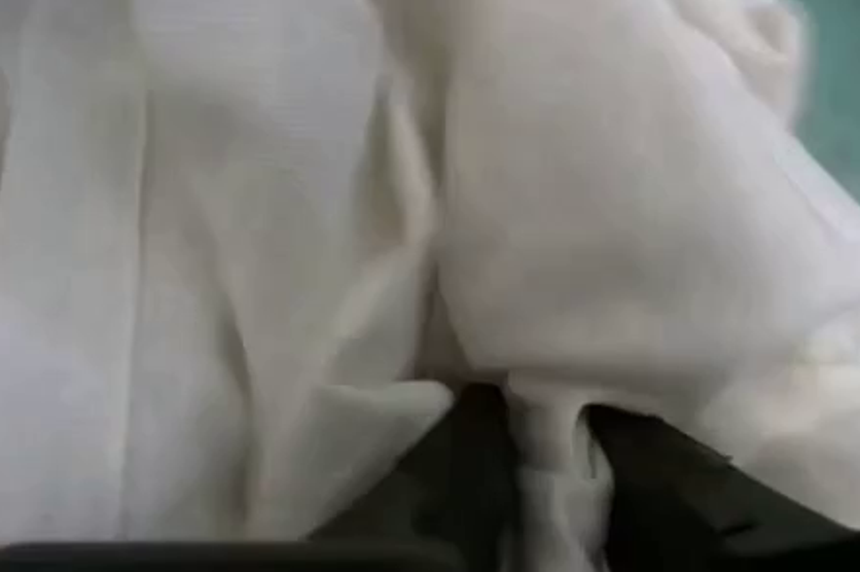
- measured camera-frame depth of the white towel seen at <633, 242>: 4 inches.
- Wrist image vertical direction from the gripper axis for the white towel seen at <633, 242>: Up.
